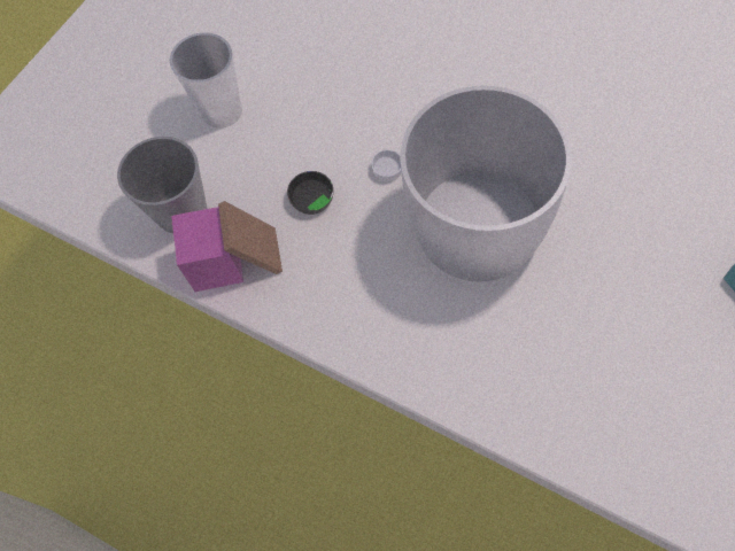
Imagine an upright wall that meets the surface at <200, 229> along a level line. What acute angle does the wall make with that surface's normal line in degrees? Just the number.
0
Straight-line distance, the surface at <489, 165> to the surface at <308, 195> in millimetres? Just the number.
201
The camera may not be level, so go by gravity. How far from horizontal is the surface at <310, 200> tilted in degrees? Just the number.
0
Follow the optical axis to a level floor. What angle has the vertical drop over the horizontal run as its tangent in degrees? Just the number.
65
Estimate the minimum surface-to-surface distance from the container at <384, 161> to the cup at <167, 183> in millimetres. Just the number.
181
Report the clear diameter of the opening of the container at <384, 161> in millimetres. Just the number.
32
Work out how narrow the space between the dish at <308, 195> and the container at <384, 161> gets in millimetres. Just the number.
48
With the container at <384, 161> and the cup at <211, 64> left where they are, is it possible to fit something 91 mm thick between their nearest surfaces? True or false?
true
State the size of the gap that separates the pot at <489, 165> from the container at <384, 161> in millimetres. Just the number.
35
